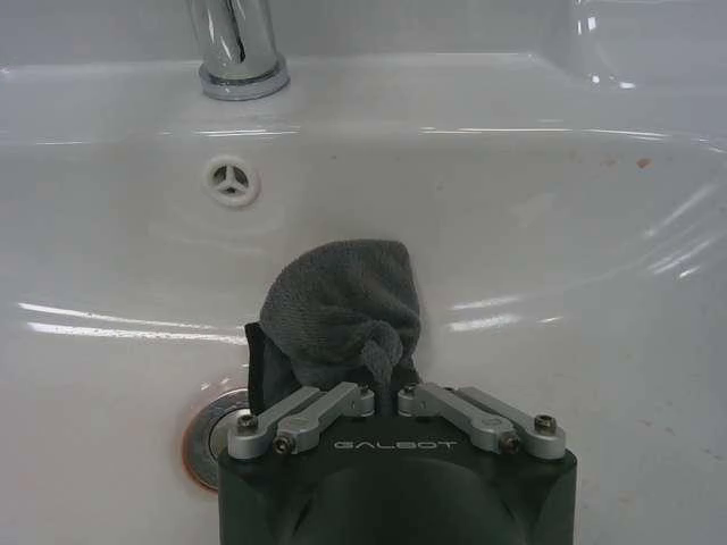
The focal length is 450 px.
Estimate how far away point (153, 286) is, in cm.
27.9
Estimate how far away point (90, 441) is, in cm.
26.1
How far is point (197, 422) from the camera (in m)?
0.26
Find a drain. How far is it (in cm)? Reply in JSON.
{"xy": [206, 436], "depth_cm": 25.8}
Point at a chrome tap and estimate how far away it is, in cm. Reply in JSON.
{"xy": [243, 65], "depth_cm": 24.3}
